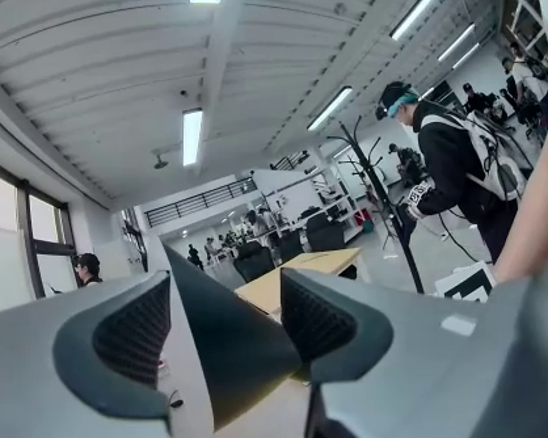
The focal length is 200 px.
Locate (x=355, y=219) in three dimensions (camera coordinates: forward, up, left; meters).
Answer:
(5.044, -0.059, -2.039)

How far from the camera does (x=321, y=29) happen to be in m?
1.630

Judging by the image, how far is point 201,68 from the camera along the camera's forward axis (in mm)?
1437

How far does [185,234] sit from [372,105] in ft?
19.352

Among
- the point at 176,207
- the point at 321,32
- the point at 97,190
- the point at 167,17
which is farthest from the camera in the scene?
the point at 176,207

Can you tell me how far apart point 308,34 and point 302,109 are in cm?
164.7

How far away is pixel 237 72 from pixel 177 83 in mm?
690

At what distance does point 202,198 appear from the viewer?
4539 millimetres

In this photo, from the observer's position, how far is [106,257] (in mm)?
2002

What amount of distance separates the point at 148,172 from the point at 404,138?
18.809ft

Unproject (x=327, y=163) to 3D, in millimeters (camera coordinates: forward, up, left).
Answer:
(4517, 1238, -1255)

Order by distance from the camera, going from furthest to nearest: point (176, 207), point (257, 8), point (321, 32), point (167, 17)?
1. point (176, 207)
2. point (321, 32)
3. point (257, 8)
4. point (167, 17)

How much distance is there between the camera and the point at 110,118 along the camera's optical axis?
4.494 feet

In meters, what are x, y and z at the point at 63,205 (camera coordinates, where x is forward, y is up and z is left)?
(1.793, 0.022, 2.860)

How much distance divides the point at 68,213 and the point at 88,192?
428 millimetres

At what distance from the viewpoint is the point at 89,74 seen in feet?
2.671

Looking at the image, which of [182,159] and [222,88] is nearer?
[222,88]

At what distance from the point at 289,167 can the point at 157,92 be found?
393.8 centimetres

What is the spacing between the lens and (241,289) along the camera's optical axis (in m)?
2.253

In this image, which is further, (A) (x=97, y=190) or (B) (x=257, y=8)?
(A) (x=97, y=190)

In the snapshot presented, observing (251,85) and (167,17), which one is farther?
(251,85)

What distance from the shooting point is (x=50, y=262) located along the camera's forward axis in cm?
131.1

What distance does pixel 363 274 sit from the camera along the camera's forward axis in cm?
191.4
